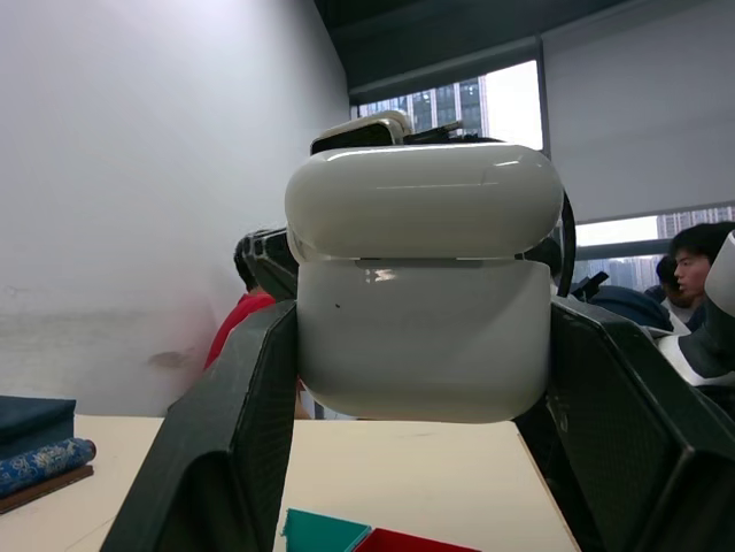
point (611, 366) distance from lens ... 6.8 cm
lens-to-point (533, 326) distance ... 8.4 cm
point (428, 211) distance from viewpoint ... 7.9 cm
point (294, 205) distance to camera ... 8.3 cm
